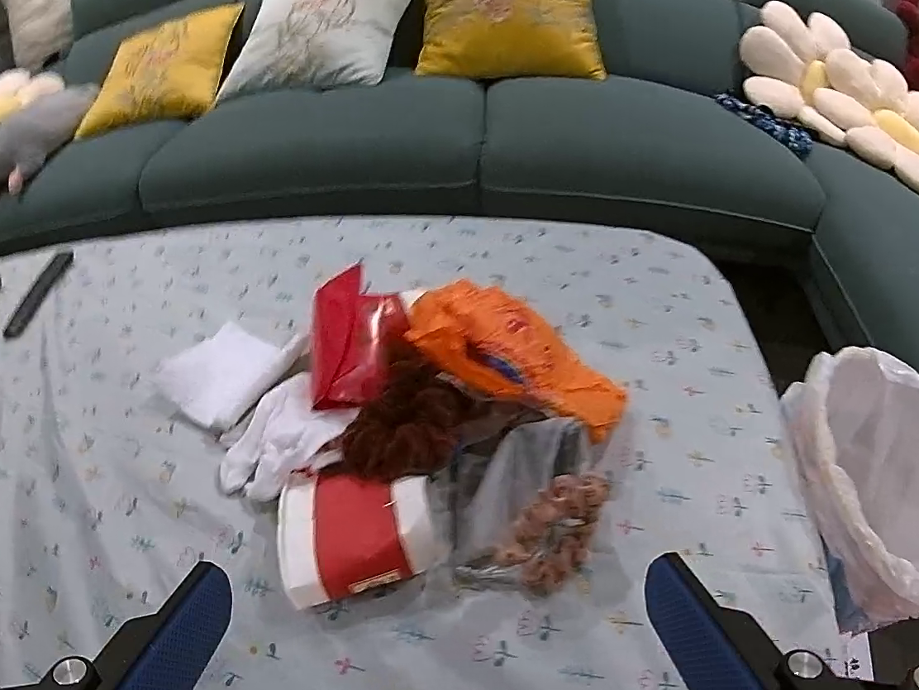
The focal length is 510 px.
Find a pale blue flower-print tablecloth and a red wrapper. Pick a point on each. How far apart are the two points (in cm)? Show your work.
Pale blue flower-print tablecloth: pixel (18, 469), depth ≈ 33.5 cm
Red wrapper: pixel (350, 342), depth ≈ 31.7 cm
Difference in the image plane ≈ 32.6 cm
Depth difference = 33.5 − 31.7 = 1.8 cm
Straight-line distance = √(difference in the image plane² + depth difference²) = √(32.6² + 1.8²) = 32.6 cm
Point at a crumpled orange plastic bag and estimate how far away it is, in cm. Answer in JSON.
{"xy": [516, 358], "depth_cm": 31.0}
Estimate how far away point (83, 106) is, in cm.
96.1
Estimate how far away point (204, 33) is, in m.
0.960
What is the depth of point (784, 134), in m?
0.794
